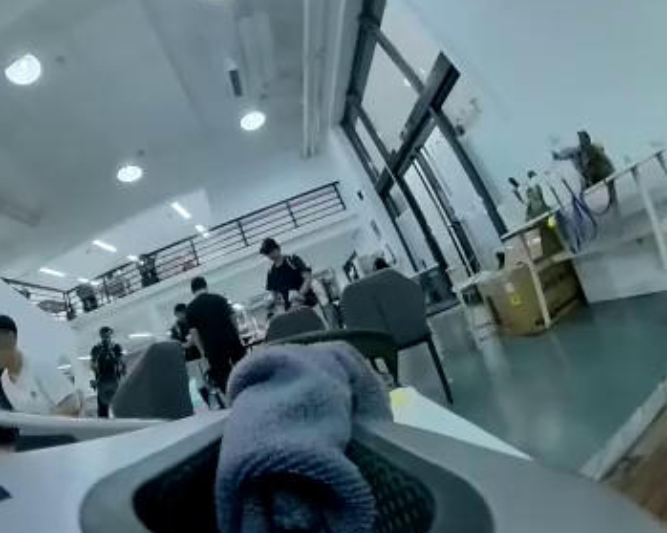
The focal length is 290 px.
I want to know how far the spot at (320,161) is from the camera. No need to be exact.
approximately 6.9 m

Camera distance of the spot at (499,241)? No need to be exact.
approximately 3.3 m

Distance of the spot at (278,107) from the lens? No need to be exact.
approximately 5.6 m

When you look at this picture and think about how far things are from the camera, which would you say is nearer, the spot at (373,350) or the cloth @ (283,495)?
the cloth @ (283,495)

